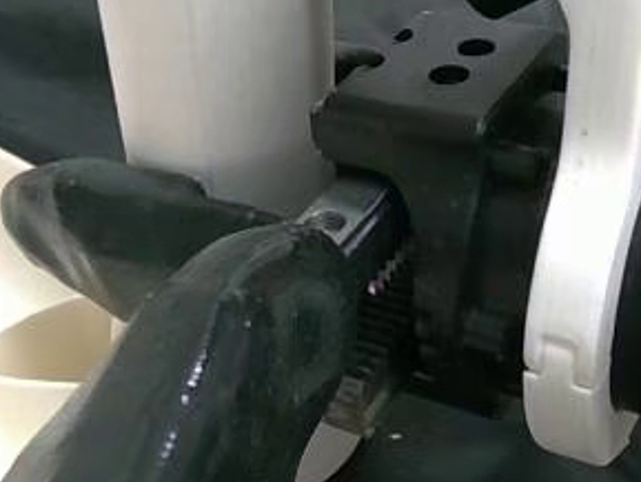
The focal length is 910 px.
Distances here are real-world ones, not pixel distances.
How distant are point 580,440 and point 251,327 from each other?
57 millimetres

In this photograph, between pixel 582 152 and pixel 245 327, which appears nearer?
pixel 245 327

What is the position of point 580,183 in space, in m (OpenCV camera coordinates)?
(0.032, -0.007, 0.108)

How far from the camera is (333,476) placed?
0.19 m

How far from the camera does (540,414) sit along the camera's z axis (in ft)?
0.37

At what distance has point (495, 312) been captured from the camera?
121mm

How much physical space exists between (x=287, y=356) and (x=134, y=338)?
0.02 meters

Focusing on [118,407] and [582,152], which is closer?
[118,407]

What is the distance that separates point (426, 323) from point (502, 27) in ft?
0.15

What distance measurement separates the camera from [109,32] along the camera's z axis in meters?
0.14

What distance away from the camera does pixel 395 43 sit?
0.14 metres

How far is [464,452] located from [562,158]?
0.10 m

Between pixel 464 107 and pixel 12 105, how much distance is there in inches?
7.35

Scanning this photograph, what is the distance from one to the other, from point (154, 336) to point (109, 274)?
0.08m

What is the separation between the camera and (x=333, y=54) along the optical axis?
15.0 cm

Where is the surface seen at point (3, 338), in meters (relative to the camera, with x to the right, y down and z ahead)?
(-0.060, 0.019, 0.188)

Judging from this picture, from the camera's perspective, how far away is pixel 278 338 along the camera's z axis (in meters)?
0.08

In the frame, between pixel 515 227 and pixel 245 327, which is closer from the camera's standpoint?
pixel 245 327

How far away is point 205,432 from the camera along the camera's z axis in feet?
0.21

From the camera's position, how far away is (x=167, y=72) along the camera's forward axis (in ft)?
0.46

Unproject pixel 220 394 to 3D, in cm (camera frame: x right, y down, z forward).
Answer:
(-0.7, 1.1, 6.8)

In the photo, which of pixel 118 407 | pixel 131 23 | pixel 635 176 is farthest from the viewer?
pixel 131 23

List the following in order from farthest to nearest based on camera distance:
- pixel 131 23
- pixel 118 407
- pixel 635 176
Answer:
pixel 131 23
pixel 635 176
pixel 118 407
